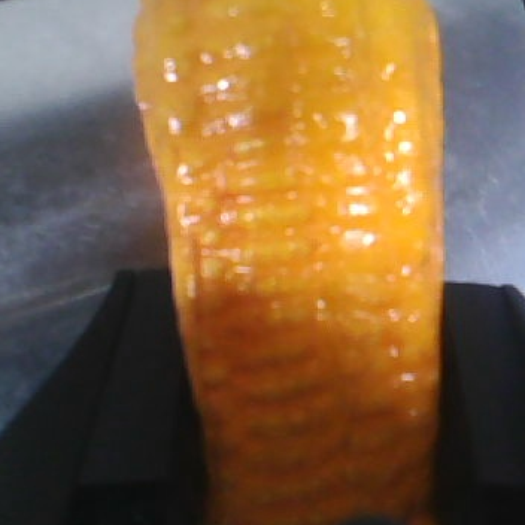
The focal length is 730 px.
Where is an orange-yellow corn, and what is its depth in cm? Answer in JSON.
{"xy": [287, 63], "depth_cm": 8.7}
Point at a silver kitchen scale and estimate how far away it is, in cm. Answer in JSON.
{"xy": [12, 193], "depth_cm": 14.0}
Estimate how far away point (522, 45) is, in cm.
16.1
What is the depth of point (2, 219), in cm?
13.9
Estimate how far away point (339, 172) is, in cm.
8.9
